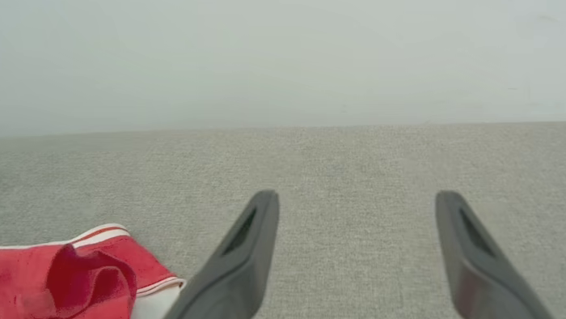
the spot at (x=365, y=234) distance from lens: 0.279 metres
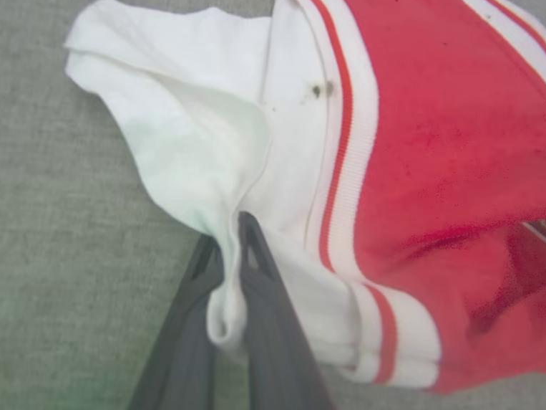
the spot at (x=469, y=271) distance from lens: 0.128 metres
